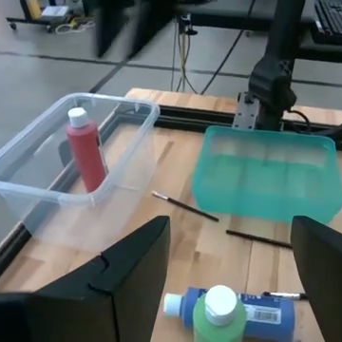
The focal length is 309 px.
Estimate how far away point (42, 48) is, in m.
3.434
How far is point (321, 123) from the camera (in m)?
0.729
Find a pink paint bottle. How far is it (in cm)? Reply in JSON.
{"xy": [87, 150], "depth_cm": 48.7}
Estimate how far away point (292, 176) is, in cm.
61.9
